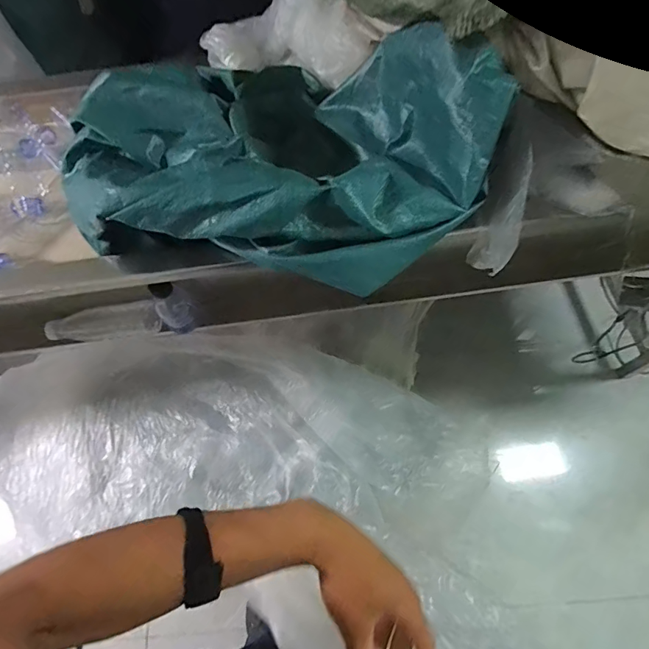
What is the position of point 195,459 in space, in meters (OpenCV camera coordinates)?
(-0.273, 0.286, 0.909)

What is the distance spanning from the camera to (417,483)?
3.072 ft

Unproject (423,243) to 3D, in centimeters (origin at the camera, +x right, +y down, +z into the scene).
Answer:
(12.6, -10.4, 54.7)

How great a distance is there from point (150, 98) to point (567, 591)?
1.538 metres

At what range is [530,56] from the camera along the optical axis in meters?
0.497

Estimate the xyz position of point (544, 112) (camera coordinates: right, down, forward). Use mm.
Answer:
(278, -267, 542)

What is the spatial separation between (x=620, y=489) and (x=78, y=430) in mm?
1563

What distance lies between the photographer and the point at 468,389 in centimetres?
166.8

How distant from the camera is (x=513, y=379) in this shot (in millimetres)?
1602

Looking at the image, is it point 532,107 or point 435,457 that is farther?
point 435,457

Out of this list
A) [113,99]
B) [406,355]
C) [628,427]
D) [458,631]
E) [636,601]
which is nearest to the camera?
[458,631]

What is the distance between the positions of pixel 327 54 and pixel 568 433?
1421 millimetres

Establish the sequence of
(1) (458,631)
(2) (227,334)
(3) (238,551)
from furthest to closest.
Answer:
1. (2) (227,334)
2. (1) (458,631)
3. (3) (238,551)

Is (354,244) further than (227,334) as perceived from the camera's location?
No

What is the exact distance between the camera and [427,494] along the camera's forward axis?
3.117ft

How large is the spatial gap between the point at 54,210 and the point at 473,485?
1.008m

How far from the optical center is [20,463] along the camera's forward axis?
1004mm

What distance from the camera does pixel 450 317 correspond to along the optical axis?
5.369 feet

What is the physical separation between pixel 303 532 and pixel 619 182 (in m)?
0.554

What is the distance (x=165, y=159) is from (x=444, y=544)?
1.005 metres

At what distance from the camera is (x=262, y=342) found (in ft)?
3.129

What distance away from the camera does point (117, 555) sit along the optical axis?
325 mm

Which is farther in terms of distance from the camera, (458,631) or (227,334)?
(227,334)
